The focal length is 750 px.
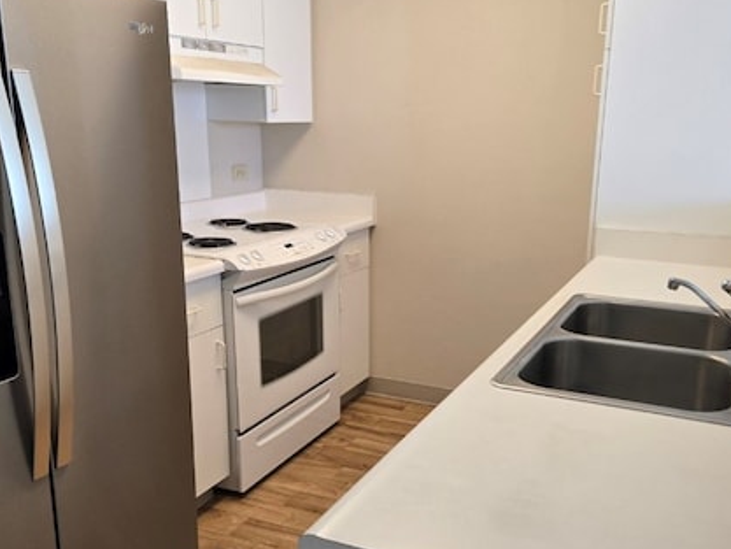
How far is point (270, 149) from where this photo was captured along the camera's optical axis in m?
3.87

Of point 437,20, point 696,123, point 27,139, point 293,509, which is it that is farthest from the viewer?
point 437,20

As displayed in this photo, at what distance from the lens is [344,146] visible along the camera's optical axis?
12.2 ft

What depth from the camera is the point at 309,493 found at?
291 cm

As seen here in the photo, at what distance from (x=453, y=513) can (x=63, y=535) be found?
4.05 ft

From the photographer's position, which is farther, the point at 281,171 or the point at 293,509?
the point at 281,171

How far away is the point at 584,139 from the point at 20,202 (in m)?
2.34

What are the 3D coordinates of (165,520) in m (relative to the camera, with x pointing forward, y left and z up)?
(2.16, 0.57, -0.71)

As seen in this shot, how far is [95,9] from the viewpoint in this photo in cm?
178

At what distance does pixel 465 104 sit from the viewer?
11.2 ft

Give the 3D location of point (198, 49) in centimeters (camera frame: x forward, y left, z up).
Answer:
(291, 62, 84)

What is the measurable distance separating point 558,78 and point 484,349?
1.29m

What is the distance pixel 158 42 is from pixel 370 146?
176 centimetres

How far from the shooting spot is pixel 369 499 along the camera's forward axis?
1005 mm

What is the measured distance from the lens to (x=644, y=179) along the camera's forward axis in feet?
7.93

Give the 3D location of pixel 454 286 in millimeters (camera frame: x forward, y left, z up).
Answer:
(3609, -436, -60)

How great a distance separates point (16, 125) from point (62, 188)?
0.55 feet

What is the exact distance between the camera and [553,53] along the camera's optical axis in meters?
3.20

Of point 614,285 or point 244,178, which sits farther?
point 244,178

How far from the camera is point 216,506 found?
2.81 m

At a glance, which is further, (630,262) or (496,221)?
(496,221)

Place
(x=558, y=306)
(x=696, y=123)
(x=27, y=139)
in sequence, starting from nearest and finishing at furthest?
(x=27, y=139)
(x=558, y=306)
(x=696, y=123)

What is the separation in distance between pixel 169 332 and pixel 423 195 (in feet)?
5.82
